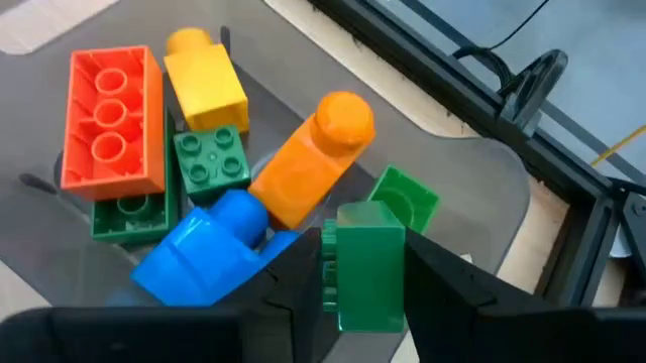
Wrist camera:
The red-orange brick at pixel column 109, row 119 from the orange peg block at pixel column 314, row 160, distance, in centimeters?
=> 9.0 cm
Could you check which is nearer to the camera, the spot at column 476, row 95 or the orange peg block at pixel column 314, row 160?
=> the orange peg block at pixel column 314, row 160
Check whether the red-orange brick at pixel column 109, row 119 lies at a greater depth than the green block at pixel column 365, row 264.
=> yes
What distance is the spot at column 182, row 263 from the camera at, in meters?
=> 0.133 m
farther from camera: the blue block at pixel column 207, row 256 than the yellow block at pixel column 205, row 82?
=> no
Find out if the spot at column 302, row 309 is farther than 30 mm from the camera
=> yes
